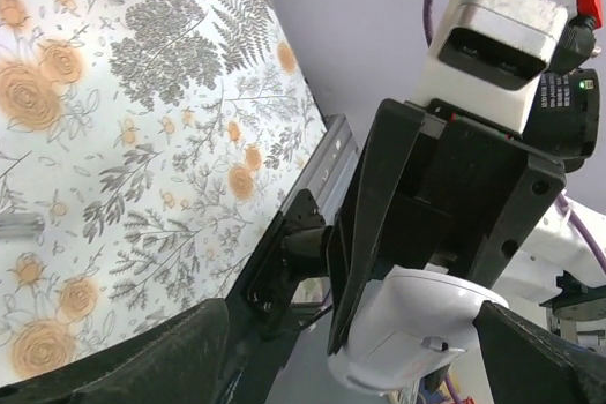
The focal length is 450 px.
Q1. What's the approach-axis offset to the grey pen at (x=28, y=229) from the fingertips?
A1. 119 mm

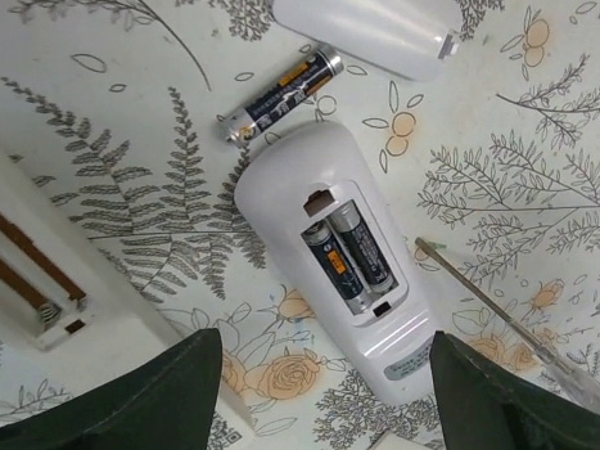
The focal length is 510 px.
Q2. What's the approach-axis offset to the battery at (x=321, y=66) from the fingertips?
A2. 67 mm

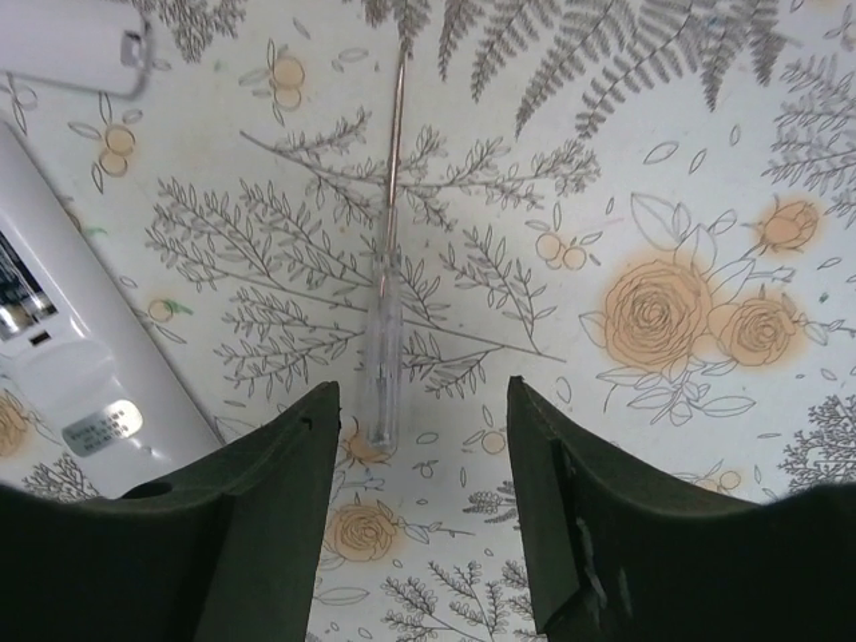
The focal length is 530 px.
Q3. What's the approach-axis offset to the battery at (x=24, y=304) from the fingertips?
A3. 30 mm

